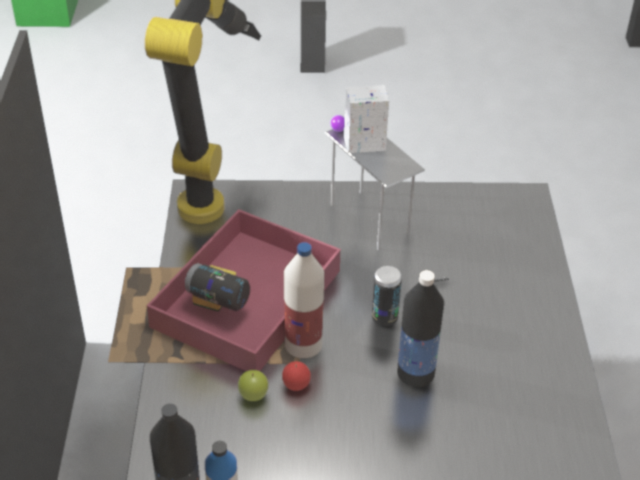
Compute the norm of the vector from pixel 563,167 to pixel 234,302. Answer in feet. Return JSON.
Answer: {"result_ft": 6.7}
The box seen at 366,118 is how far from the jar seen at 217,286 in feet? Return JSON.
Answer: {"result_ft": 1.8}
distance camera the box seen at 366,118
Answer in feet. Return JSON.
Answer: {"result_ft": 8.8}
Guess how far the jar seen at 217,286 is from the lens. Answer in feet. Return JSON.
Answer: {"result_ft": 8.3}
